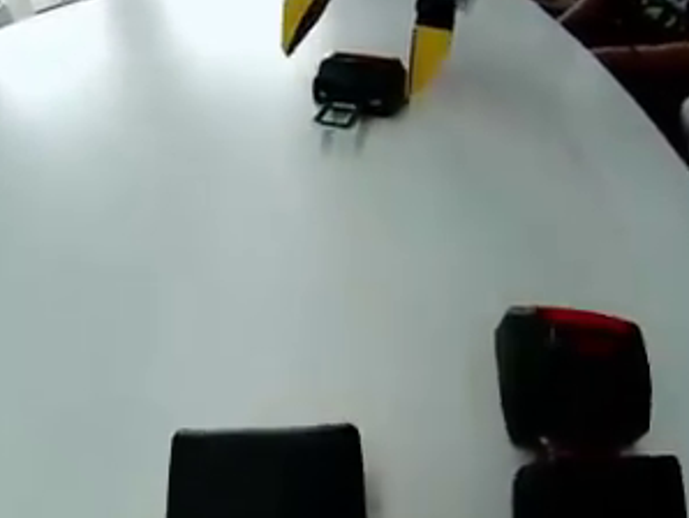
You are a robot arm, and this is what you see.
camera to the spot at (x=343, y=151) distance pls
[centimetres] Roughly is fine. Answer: around 25 centimetres
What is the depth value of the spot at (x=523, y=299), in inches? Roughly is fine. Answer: around 7 inches
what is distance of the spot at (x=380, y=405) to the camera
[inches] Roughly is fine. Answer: around 6 inches
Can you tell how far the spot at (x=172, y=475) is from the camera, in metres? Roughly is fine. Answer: around 0.10 metres
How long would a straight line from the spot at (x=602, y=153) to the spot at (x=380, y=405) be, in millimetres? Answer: around 233 millimetres
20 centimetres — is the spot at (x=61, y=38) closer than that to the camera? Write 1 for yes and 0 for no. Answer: 0
